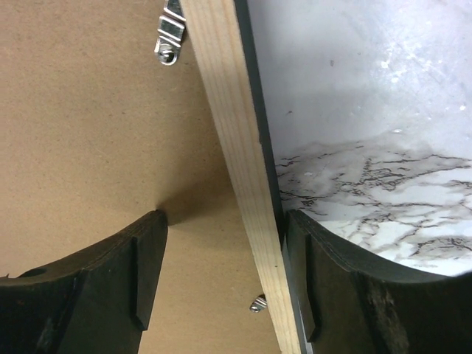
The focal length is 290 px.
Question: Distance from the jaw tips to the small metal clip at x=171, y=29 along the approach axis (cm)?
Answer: 2.6

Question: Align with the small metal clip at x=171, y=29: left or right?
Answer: left

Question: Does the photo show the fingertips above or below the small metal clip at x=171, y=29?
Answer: below

